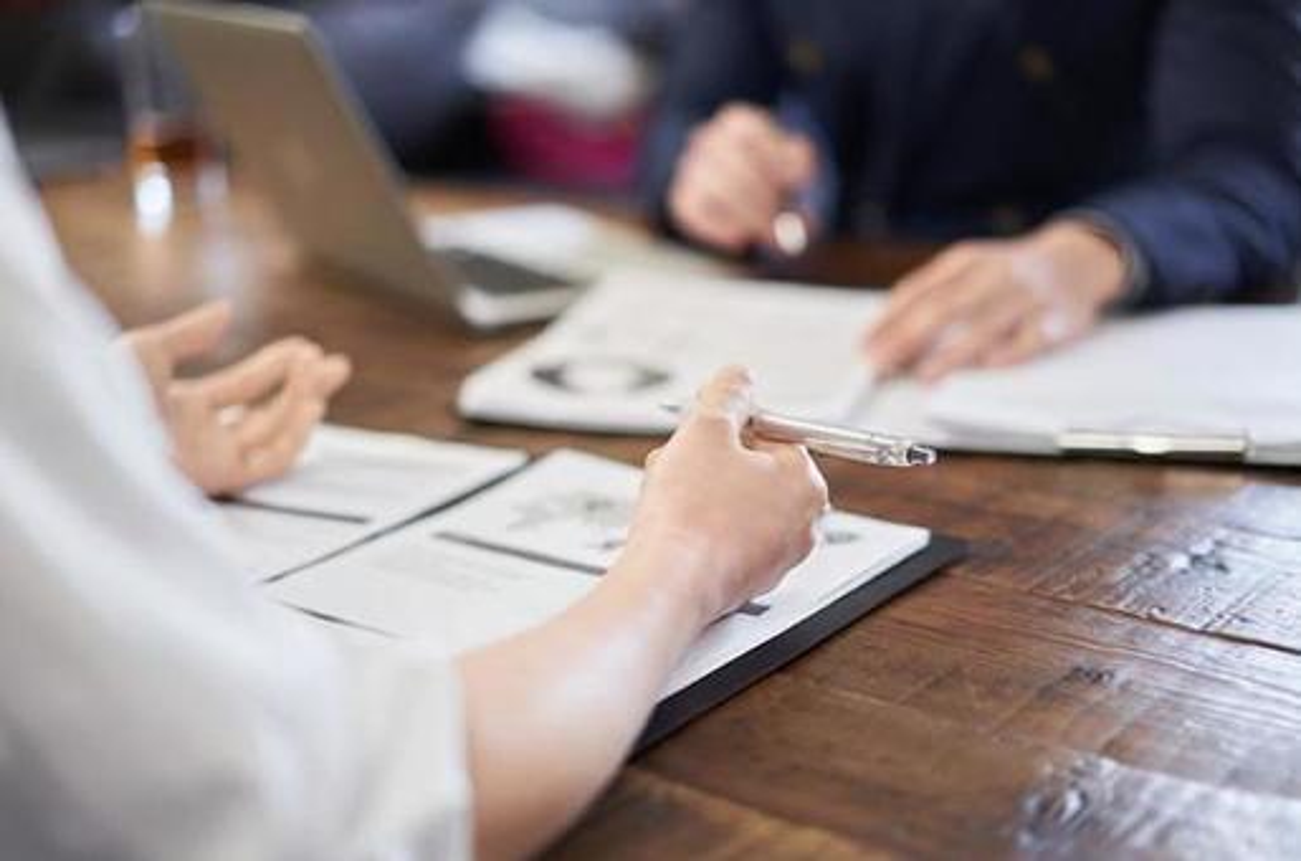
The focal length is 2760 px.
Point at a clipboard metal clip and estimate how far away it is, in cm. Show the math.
Pixel: (1155, 444)
Endpoints: (1059, 441), (1249, 449)
Apparent size = √((1249 - 1059)² + (449 - 441)²) = 190 px
Real size ≈ 10.0 cm
Distance from the camera = focal length · real size / apparent size = 2760 · 10.0 / 190 = 145.3 cm
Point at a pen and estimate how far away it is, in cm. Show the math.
Pixel: (836, 439)
Endpoints: (664, 406), (935, 459)
Apparent size = √((935 - 664)² + (459 - 406)²) = 276 px
Real size ≈ 12.7 cm
Distance from the camera = focal length · real size / apparent size = 2760 · 12.7 / 276 = 127.0 cm
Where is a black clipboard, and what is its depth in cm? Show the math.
Pixel: (796, 641)
Endpoints: (634, 748), (963, 543)
Apparent size = √((963 - 634)² + (748 - 543)²) = 388 px
Real size ≈ 16.9 cm
Distance from the camera = focal length · real size / apparent size = 2760 · 16.9 / 388 = 120.2 cm
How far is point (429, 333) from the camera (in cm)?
175.3
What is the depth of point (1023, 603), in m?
1.262
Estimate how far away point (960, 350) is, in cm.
159.7
